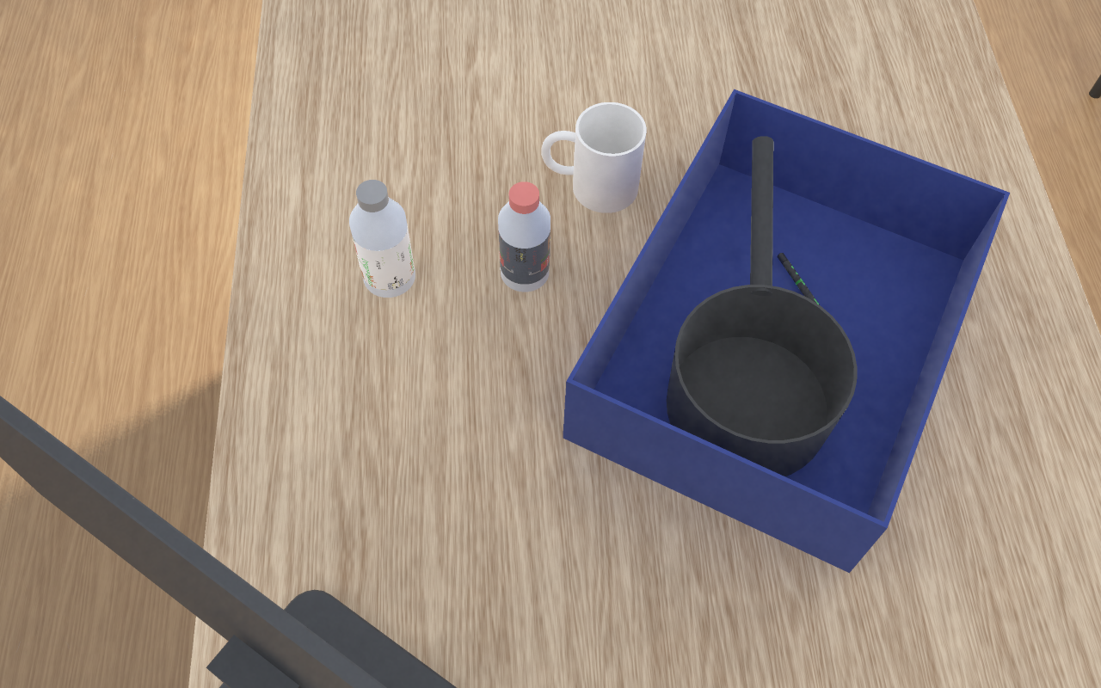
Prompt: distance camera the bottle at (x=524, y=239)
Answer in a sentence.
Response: The z-distance from the camera to the bottle at (x=524, y=239) is 1.043m.

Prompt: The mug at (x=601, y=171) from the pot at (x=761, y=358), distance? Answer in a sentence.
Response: The estimated distance from the pot at (x=761, y=358) to the mug at (x=601, y=171) is 0.261m.

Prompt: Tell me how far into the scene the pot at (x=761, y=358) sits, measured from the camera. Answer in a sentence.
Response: The distance between the lens and the pot at (x=761, y=358) is 1.081m.

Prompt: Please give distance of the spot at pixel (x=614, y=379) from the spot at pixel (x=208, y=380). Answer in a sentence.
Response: The vector from the spot at pixel (x=614, y=379) to the spot at pixel (x=208, y=380) has a length of 1.290m.

